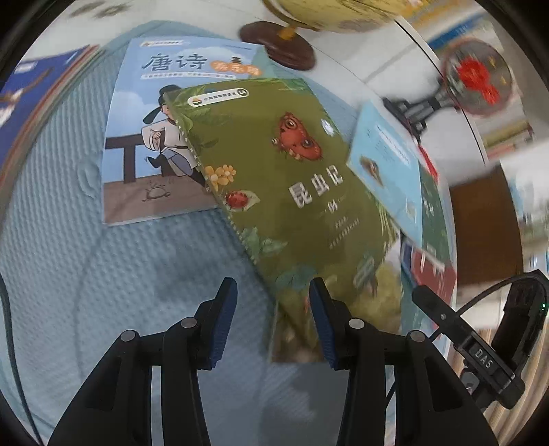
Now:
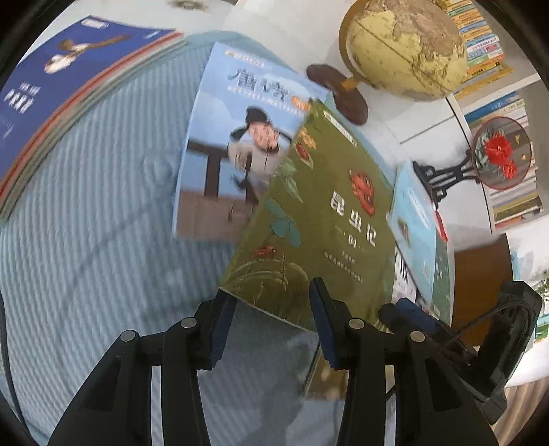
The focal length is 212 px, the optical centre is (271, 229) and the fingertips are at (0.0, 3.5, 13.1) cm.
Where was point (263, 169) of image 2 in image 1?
[178, 141]
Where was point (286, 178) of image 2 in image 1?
[206, 144]
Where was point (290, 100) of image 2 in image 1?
[209, 66]
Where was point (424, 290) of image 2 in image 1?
[409, 230]
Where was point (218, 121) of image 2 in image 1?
[133, 112]
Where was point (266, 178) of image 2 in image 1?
[181, 149]
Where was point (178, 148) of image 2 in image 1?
[102, 149]
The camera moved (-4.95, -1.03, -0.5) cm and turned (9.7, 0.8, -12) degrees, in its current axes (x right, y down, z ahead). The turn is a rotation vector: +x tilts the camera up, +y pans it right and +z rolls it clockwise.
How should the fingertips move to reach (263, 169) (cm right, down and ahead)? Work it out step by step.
Match in image 1: (178, 141)
Lens distortion: too large to triangulate
Estimated depth ≈ 14.0 cm
Right of the camera = (x - centre x) · depth / focal length = (263 - 271) · 14.0 / 212 = -0.5 cm
Down from the camera = (y - centre y) · depth / focal length = (169 - 229) · 14.0 / 212 = -4.0 cm
Offset = (right, down, depth) - fingertips = (-0.5, -4.0, 14.0) - (0.0, 3.5, 13.1) = (-0.5, -7.5, 0.9) cm
Would closing now pinch that exact spot? no
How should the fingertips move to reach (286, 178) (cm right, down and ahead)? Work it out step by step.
Match in image 1: (206, 144)
Lens distortion: too large to triangulate
Estimated depth ≈ 14.1 cm
Right of the camera = (x - centre x) · depth / focal length = (286 - 271) · 14.1 / 212 = 1.0 cm
Down from the camera = (y - centre y) · depth / focal length = (178 - 229) · 14.1 / 212 = -3.4 cm
Offset = (right, down, depth) - fingertips = (1.0, -3.4, 14.1) - (0.0, 3.5, 13.1) = (1.0, -6.9, 1.0) cm
Would closing now pinch that exact spot? no
